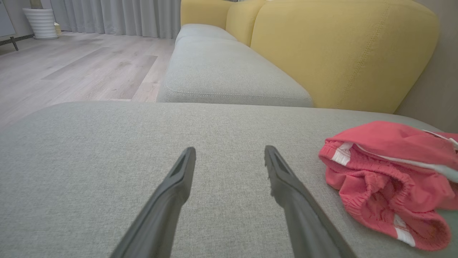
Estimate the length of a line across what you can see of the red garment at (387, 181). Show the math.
Physical span ~ 12.3 cm
Endpoints: (379, 231), (398, 123)
Span in the image = sqrt((398 - 379)**2 + (231 - 123)**2) = 110 px
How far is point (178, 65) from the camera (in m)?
0.694
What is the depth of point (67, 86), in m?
1.190
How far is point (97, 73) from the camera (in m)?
1.450
